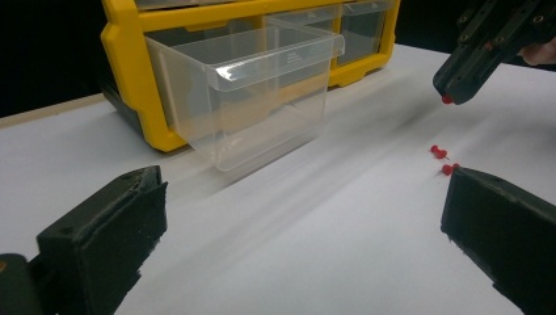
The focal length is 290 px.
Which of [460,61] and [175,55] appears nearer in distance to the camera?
[175,55]

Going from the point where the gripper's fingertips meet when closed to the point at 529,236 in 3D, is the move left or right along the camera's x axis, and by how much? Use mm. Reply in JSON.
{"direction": "right", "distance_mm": 45}

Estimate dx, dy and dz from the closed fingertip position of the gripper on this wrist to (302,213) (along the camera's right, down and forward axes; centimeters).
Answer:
(0.8, 3.4, 9.8)

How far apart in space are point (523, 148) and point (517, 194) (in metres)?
0.282

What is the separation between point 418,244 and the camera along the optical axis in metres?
0.189

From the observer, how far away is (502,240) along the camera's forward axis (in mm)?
67

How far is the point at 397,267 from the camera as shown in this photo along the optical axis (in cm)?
17.6

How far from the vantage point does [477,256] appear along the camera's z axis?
0.240ft

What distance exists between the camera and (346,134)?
0.987 feet

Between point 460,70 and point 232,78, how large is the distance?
0.177m

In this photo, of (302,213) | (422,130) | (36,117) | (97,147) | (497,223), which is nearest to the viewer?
(497,223)

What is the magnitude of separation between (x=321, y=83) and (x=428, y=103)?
7.57 inches

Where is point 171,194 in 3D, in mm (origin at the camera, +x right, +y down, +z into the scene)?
(-86, 30, 228)

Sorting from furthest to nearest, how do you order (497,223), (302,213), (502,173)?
(502,173) → (302,213) → (497,223)

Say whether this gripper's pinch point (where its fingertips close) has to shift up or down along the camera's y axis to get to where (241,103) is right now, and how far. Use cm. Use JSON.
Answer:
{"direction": "up", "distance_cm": 4.5}

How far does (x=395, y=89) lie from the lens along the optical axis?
0.394m

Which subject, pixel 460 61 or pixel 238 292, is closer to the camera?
pixel 238 292

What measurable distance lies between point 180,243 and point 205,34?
0.176 meters

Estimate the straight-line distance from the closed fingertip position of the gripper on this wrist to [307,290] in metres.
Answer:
0.086

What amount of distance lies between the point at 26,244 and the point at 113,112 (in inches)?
7.56

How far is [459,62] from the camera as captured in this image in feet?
0.747

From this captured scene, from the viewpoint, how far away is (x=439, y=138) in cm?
29.4

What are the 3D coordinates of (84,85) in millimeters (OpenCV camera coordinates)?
(-274, -101, 400)

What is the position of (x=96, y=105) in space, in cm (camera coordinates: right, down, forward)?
(-23.0, -6.6, 35.7)

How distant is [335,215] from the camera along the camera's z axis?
21.0 cm

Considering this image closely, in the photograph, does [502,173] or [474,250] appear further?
[502,173]
